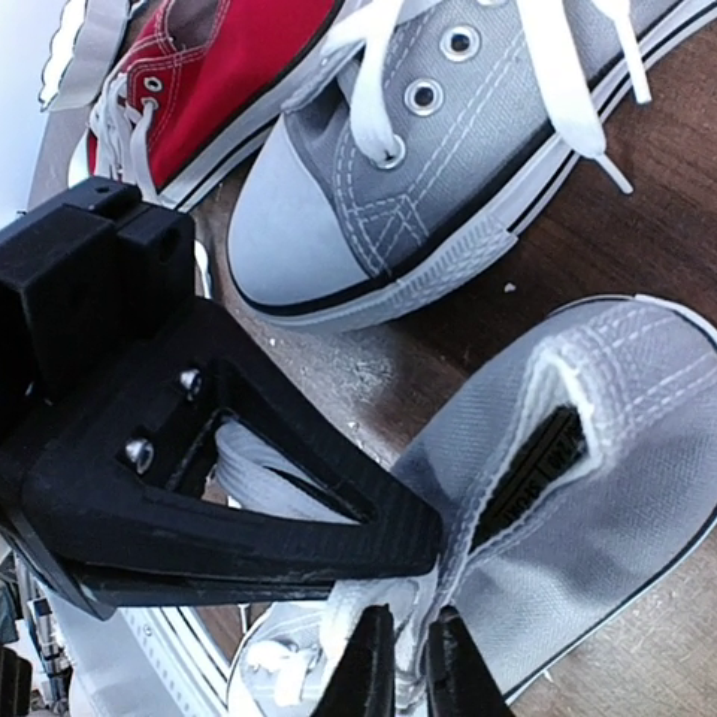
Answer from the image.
**Look at the grey sneaker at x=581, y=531: is the red shoe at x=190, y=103 to its left or its right in the photo?
a. right
b. left**
b.

**Vertically in the image, from the red shoe to the grey sneaker: up or down?
a. up
b. down**
b.

